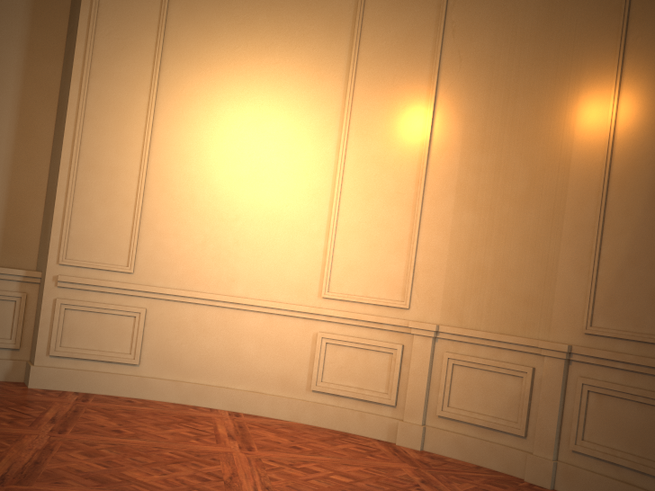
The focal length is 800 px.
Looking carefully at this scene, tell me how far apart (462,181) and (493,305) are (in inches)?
35.9

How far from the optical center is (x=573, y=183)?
200 inches

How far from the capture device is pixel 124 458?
13.9 ft

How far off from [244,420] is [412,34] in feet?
10.2

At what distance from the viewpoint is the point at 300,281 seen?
6138 mm

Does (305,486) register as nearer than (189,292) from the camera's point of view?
Yes

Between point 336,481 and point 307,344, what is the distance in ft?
6.03

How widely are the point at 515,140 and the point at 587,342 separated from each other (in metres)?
1.46

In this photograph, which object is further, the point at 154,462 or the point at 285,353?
the point at 285,353

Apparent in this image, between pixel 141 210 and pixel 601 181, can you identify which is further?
pixel 141 210

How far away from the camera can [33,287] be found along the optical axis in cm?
631

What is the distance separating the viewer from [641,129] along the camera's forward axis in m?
4.74

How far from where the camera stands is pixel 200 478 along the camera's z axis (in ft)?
13.2

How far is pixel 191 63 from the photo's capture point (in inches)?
250

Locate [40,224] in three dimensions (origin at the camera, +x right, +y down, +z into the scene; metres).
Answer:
(-2.38, -0.17, 6.59)

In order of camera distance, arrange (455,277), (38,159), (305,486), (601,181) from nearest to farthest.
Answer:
(305,486)
(601,181)
(455,277)
(38,159)

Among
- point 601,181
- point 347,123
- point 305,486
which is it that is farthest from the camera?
point 347,123

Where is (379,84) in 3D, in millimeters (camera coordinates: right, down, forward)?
(389, -1216, 6074)

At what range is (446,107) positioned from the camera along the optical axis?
5795mm

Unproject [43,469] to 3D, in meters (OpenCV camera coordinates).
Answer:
(-1.38, 1.09, 3.81)

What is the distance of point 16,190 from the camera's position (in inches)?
256

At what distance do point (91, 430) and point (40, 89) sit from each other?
10.3 feet

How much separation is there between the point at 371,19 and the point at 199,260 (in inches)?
89.8
